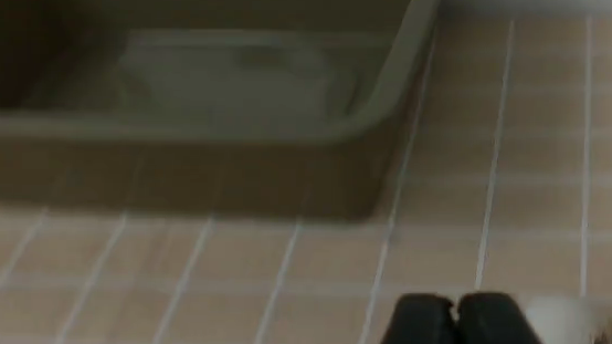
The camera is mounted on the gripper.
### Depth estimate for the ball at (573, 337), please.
In camera coordinates, the ball at (573, 337) has a depth of 38.2 centimetres.

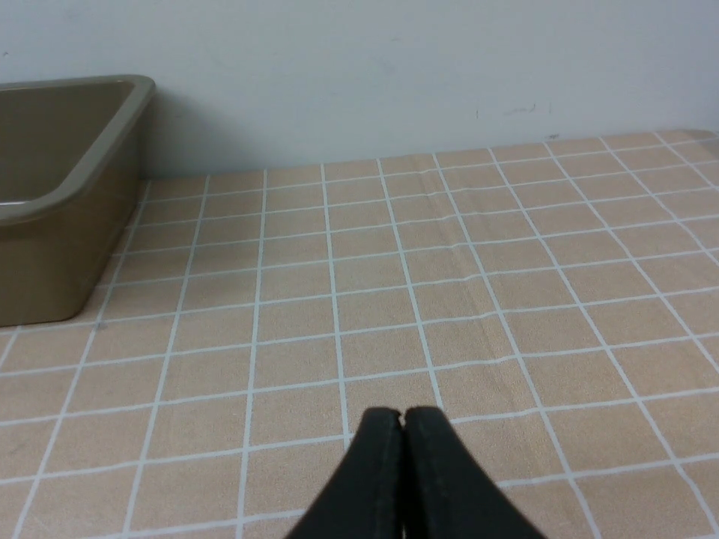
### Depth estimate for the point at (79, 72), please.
In camera coordinates, the point at (79, 72) has a depth of 53.6 centimetres.

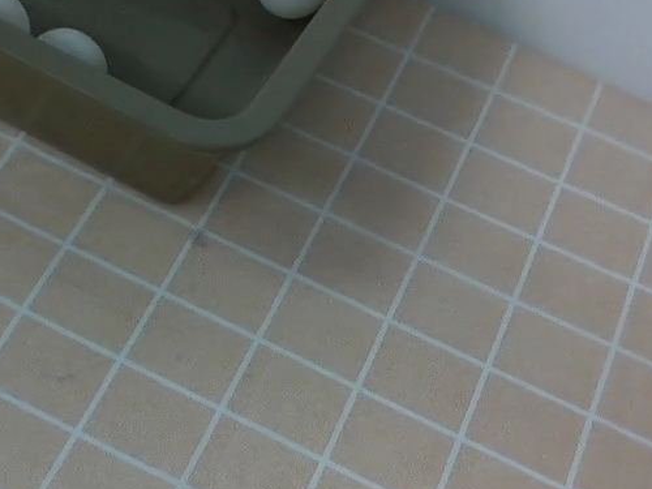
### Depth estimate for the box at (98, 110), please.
In camera coordinates, the box at (98, 110) has a depth of 48.1 centimetres.

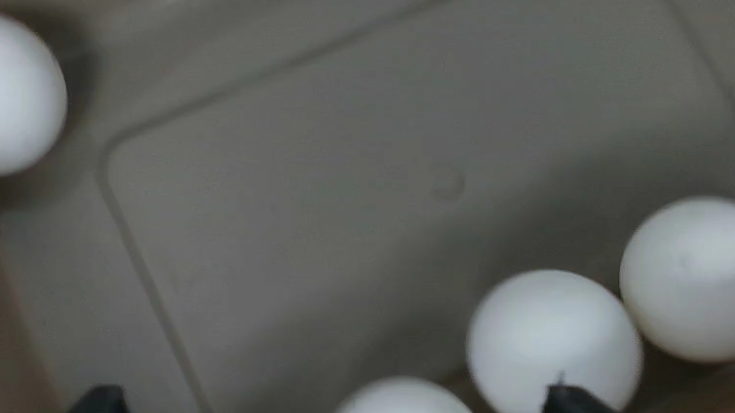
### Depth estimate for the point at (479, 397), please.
In camera coordinates, the point at (479, 397) has a depth of 23.0 centimetres.

